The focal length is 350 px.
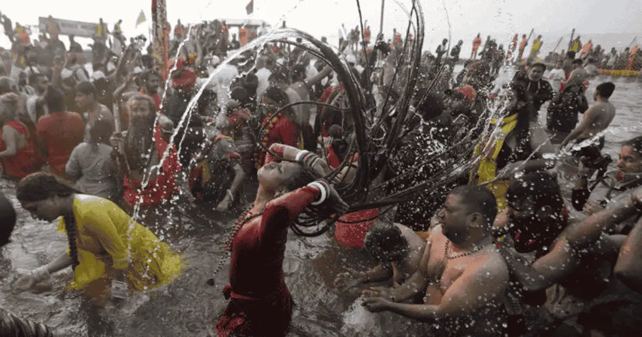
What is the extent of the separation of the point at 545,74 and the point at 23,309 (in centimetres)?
2133

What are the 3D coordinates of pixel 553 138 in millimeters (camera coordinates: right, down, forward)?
(5120, -664, 7789)

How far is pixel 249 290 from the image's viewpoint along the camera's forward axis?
229 cm

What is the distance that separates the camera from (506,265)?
224cm

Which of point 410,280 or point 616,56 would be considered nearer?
point 410,280

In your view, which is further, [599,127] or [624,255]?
[599,127]

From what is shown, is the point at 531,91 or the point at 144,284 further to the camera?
the point at 531,91

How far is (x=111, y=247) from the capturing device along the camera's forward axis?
275 centimetres

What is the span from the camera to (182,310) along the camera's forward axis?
3.25 meters

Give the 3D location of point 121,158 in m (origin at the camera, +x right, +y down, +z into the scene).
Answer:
(-2.47, -0.13, 4.39)

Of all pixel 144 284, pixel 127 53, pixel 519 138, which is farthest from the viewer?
pixel 127 53

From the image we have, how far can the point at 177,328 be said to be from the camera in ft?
10.1

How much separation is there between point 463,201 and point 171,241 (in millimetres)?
3609

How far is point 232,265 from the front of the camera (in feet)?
7.45

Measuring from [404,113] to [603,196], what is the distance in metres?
3.94

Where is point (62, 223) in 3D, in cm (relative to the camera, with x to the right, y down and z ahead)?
(-219, 46, 299)

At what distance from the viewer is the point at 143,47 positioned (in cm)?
1156

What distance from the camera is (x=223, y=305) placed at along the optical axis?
3.39 m

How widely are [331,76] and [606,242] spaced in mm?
9397

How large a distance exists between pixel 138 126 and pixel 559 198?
4.46 meters

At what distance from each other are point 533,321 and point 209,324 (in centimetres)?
283

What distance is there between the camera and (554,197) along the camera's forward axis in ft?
8.37

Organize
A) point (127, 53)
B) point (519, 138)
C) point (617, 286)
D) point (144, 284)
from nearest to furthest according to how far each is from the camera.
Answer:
1. point (617, 286)
2. point (144, 284)
3. point (519, 138)
4. point (127, 53)
